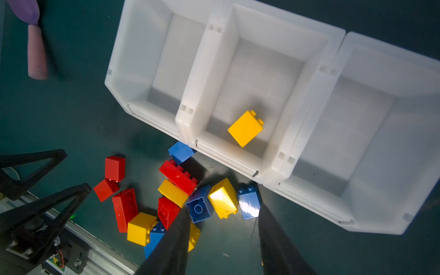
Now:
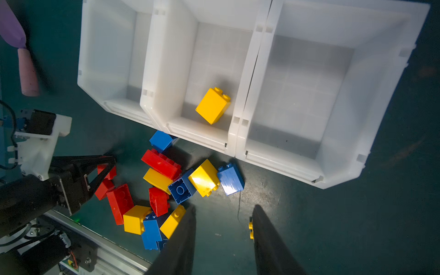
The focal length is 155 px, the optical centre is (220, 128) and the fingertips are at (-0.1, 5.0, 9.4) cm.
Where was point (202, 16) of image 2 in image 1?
[249, 35]
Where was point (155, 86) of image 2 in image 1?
[196, 104]
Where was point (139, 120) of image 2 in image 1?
[162, 128]
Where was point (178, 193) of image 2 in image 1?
[195, 211]
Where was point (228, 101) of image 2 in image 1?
[262, 126]
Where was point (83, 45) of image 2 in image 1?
[118, 43]
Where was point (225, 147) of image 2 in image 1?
[255, 175]
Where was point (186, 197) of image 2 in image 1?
[204, 217]
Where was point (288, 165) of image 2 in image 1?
[318, 203]
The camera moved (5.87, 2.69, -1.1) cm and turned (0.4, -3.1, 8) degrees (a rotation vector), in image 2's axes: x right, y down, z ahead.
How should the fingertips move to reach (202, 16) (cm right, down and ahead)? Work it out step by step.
In image 1: (249, 35)
Lens distortion: small
Without the rotation = (249, 35) rotated by (-0.4, 3.1, -8) degrees = (244, 32)
Disparity in x = 244 - 202 = 42 px
Pixels from centre = 244 - 220 = 24 px
Depth = (focal length · move right - pixels from centre · move ahead) / disparity = (155 · 5.87 - 24 · (-1.1)) / 42 = (909.85 - (-26.4)) / 42 = 936.25 / 42 = 22.3 cm
Right of the camera ≈ -2.6 cm
Down from the camera ≈ -15.0 cm
From the fingertips = (right, down, depth) - fingertips = (-2.6, -15.0, 22.3) - (-0.1, 5.0, 9.4) = (-2.5, -20.0, 12.9) cm
Between the fingers? no
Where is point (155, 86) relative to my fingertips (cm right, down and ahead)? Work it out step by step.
In image 1: (196, 104)
Lens distortion: small
Without the rotation = (196, 104) rotated by (-0.4, 3.1, -8) degrees = (202, 108)
Disparity in x = 202 - 155 = 47 px
Pixels from centre = 202 - 220 = -18 px
Depth = (focal length · move right - pixels from centre · move ahead) / disparity = (155 · 5.87 - (-18) · (-1.1)) / 47 = (909.85 - 19.8) / 47 = 890.05 / 47 = 18.9 cm
Right of the camera ≈ -8.0 cm
Down from the camera ≈ -4.8 cm
From the fingertips = (right, down, depth) - fingertips = (-8.0, -4.8, 18.9) - (-0.1, 5.0, 9.4) = (-7.9, -9.8, 9.5) cm
Between the fingers? no
